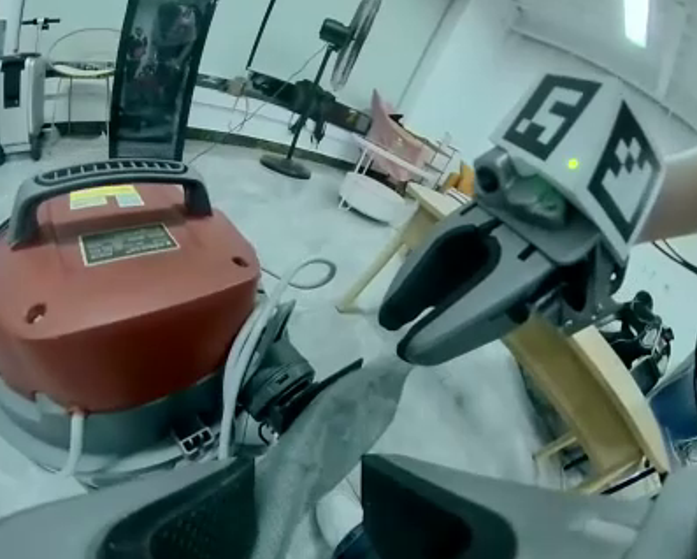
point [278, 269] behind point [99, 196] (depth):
78.5 centimetres
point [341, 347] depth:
78.5 centimetres
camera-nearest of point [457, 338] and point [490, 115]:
Point [457, 338]
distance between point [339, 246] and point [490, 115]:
339.0 centimetres
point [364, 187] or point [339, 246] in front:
Point [339, 246]
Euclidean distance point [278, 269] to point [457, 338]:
86.8 centimetres
